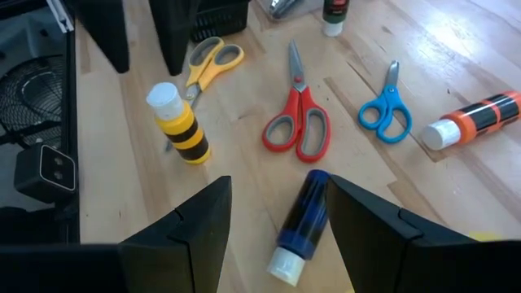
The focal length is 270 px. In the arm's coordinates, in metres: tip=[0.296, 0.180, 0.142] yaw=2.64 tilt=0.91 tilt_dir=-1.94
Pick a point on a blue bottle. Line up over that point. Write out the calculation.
Blue bottle: at (306, 220)
Where the gripper would land: (298, 245)
Error right in the image ≈ 0.009 m
Error up in the image ≈ 0.021 m
Image right, in the arm's axes = (cos(yaw), sin(yaw)) = (cos(2.64), sin(2.64)) = (-0.877, 0.481)
Image up, in the arm's axes = (-sin(yaw), cos(yaw)) = (-0.481, -0.877)
Move = error right · image right + error up · image up = 0.009 · (-0.877, 0.481) + 0.021 · (-0.481, -0.877) = (-0.018, -0.014) m
New position = tip + move = (0.296, 0.180) + (-0.018, -0.014) = (0.278, 0.166) m
Length of the move = √((-0.018)² + (-0.014)²) = 0.023 m
Lined up already (within 0.02 m)? 0.023 ≥ 0.02, so no
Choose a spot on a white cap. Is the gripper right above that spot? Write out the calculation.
White cap: at (286, 264)
Where the gripper would land: (298, 245)
Error right in the image ≈ -0.009 m
Error up in the image ≈ -0.013 m
Image right, in the arm's axes = (cos(yaw), sin(yaw)) = (cos(2.64), sin(2.64)) = (-0.877, 0.481)
Image up, in the arm's axes = (-sin(yaw), cos(yaw)) = (-0.481, -0.877)
Move = error right · image right + error up · image up = -0.009 · (-0.877, 0.481) + (-0.013) · (-0.481, -0.877) = (0.014, 0.007) m
New position = tip + move = (0.296, 0.180) + (0.014, 0.007) = (0.310, 0.187) m
Length of the move = √(0.014² + 0.007²) = 0.016 m
Lined up (within 0.02 m)? 0.016 < 0.02, so yes
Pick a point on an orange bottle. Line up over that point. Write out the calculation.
Orange bottle: at (480, 118)
Where the gripper would land: (298, 245)
Error right in the image ≈ 0.186 m
Error up in the image ≈ 0.116 m
Image right, in the arm's axes = (cos(yaw), sin(yaw)) = (cos(2.64), sin(2.64)) = (-0.877, 0.481)
Image up, in the arm's axes = (-sin(yaw), cos(yaw)) = (-0.481, -0.877)
Move = error right · image right + error up · image up = 0.186 · (-0.877, 0.481) + 0.116 · (-0.481, -0.877) = (-0.219, -0.012) m
New position = tip + move = (0.296, 0.180) + (-0.219, -0.012) = (0.077, 0.168) m
Length of the move = √((-0.219)² + (-0.012)²) = 0.219 m
Lined up already (within 0.02 m)? 0.219 ≥ 0.02, so no
